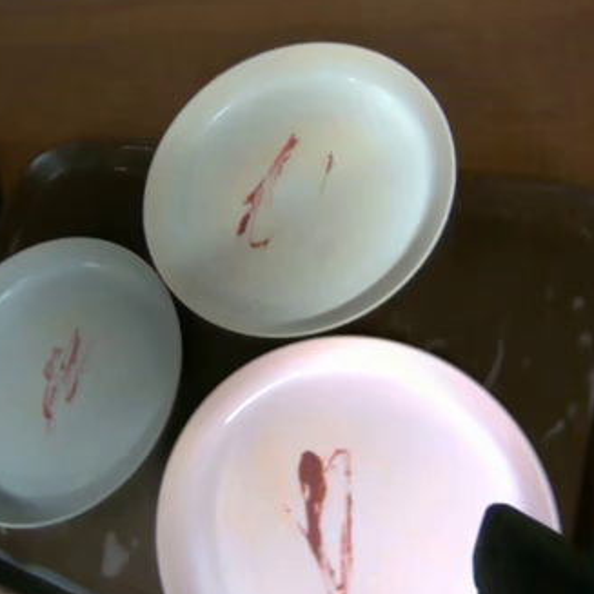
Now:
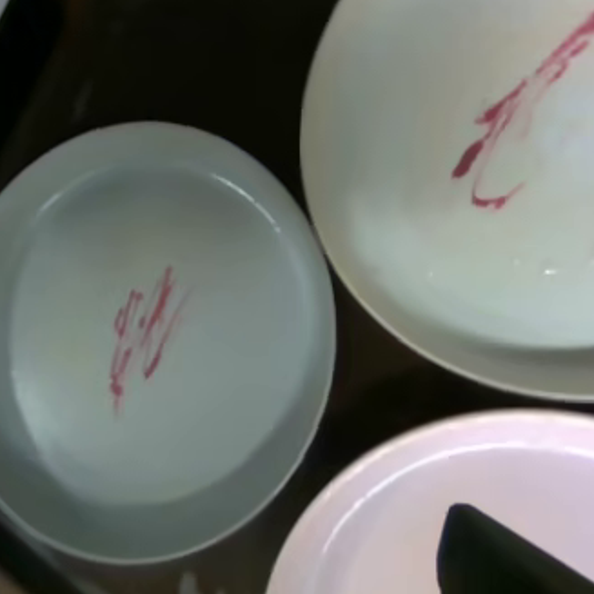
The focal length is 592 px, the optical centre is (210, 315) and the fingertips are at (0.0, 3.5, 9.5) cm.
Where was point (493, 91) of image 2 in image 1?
[248, 186]
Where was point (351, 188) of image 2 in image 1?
[182, 251]
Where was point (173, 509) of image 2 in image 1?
[93, 487]
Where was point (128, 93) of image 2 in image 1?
[46, 228]
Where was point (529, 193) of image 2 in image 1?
[279, 235]
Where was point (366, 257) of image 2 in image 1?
[198, 288]
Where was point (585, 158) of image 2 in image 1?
[303, 211]
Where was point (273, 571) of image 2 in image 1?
[161, 487]
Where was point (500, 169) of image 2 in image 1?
[261, 226]
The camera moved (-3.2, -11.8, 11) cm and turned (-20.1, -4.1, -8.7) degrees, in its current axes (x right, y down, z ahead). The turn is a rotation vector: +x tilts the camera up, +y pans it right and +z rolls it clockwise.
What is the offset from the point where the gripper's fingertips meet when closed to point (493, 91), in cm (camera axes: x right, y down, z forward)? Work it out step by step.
Match in image 1: (248, 186)
Lens distortion: small
With the camera's turn undone = (248, 186) rotated by (20.1, 4.1, 8.7) degrees = (340, -50)
Parallax in x = 340 - 493 = -153 px
Pixels from centre = 340 - 210 = 130 px
Depth = (focal length × move right - pixels from centre × move ahead) / parallax = (592 × (-3.2) - 130 × 11) / (-153) = (-1894.4 - 1430) / (-153) = -3324.4 / (-153) = 21.7 cm
Right of the camera ≈ 10.5 cm
Down from the camera ≈ -8.3 cm
From the fingertips = (right, down, depth) - fingertips = (10.5, -8.3, 21.7) - (0.0, 3.5, 9.5) = (10.5, -11.8, 12.2) cm
Between the fingers? no
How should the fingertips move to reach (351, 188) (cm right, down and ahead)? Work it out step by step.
Match in image 1: (182, 251)
Lens distortion: small
With the camera's turn undone = (182, 251) rotated by (20.1, 4.1, 8.7) degrees = (252, 23)
Parallax in y = 23 - 188 = -165 px
Pixels from centre = 23 - 315 = -292 px
Depth = (focal length × move down - pixels from centre × move ahead) / parallax = (592 × (-11.8) - (-292) × 11) / (-165) = (-6985.6 - (-3212)) / (-165) = -3773.6 / (-165) = 22.9 cm
Right of the camera = (x - centre x) × depth / focal length = (351 - 210) × 22.9 / 592 = 5.5 cm
Down from the camera = (y - centre y) × depth / focal length = (188 - 315) × 22.9 / 592 = -4.9 cm
From the fingertips = (right, down, depth) - fingertips = (5.5, -4.9, 22.9) - (0.0, 3.5, 9.5) = (5.5, -8.4, 13.4) cm
Between the fingers? no
